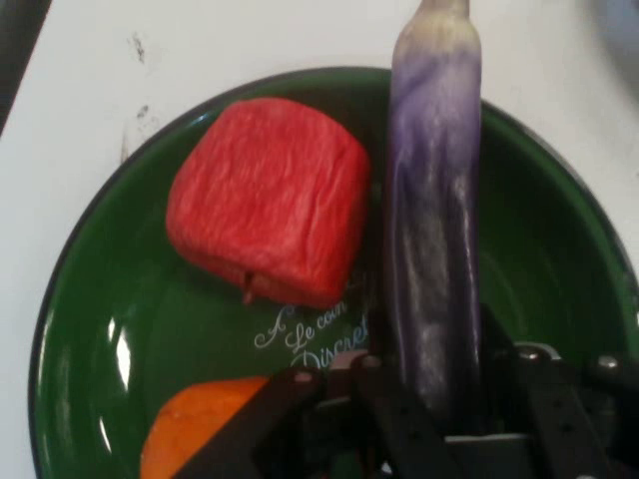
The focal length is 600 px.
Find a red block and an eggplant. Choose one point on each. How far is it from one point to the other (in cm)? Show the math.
Red block: pixel (268, 200), depth: about 19.7 cm
Eggplant: pixel (432, 248), depth: about 16.0 cm
Difference in the image plane: about 4.9 cm
Depth difference = 19.7 - 16.0 = 3.7 cm
Total distance = sqrt(difference in the image plane^2 + depth difference^2) = sqrt(4.9^2 + 3.7^2) = 6.1 cm
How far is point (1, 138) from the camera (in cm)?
30.9
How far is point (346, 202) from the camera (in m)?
0.205
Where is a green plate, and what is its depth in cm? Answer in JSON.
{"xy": [90, 330], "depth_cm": 25.5}
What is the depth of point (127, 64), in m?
0.301
